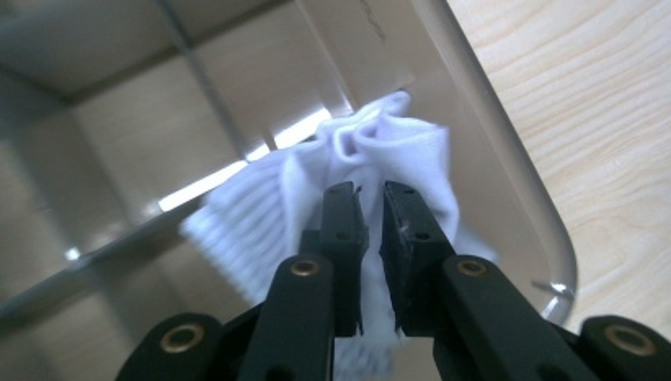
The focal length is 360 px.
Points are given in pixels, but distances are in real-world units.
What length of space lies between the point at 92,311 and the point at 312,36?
158 millimetres

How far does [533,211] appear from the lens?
0.09 m

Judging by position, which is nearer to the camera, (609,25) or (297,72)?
(297,72)

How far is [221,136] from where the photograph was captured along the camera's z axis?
162mm

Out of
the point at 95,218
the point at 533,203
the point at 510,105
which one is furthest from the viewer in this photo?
the point at 510,105

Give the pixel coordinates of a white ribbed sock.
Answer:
(397, 149)

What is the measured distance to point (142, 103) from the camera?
0.16 m

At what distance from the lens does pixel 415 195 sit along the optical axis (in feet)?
0.29

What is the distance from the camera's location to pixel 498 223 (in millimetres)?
104

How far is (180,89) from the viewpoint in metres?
0.16

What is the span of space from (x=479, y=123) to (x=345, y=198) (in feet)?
0.14

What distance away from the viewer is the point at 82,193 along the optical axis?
0.13 m

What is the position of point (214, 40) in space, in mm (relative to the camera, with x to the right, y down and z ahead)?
(-56, -69, 162)

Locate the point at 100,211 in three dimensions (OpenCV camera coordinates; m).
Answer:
(-0.089, 0.008, 0.133)

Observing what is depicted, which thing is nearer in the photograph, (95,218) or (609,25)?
(95,218)

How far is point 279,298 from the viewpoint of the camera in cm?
6.2

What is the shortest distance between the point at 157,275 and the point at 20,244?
0.06 meters

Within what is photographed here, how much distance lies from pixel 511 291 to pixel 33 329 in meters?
0.19
